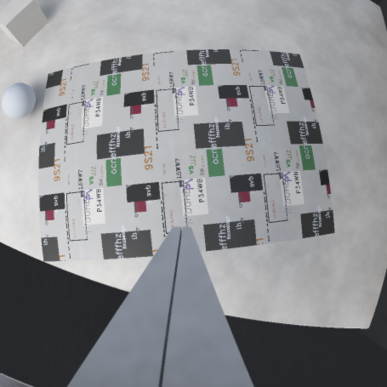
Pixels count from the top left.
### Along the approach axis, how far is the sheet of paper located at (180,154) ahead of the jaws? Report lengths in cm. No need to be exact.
roughly 10 cm

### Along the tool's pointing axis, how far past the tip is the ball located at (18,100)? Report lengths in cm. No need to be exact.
roughly 10 cm

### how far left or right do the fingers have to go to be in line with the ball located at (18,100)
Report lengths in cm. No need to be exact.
17 cm left

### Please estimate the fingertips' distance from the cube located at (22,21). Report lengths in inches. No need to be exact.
roughly 13 in

